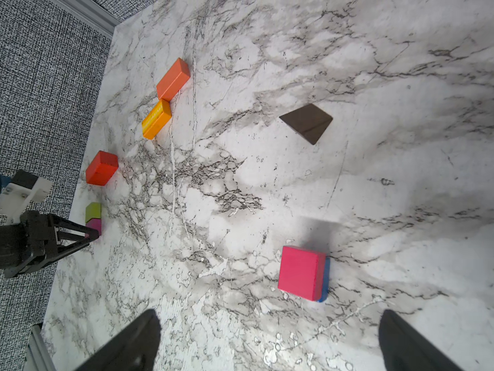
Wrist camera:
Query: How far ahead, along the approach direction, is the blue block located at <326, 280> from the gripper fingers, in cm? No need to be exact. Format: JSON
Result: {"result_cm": 7}
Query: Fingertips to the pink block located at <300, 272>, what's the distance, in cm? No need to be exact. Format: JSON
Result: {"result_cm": 7}
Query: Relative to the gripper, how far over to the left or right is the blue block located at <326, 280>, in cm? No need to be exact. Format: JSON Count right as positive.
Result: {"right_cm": 4}
